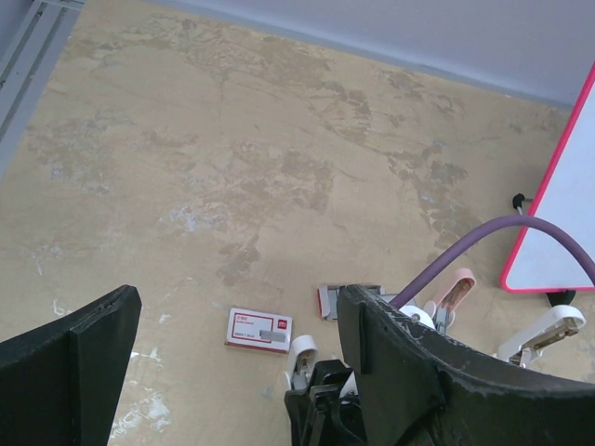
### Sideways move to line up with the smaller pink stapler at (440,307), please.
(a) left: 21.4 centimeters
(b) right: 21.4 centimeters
b

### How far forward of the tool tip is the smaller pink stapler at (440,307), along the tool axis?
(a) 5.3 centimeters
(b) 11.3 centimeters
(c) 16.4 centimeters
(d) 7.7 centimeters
c

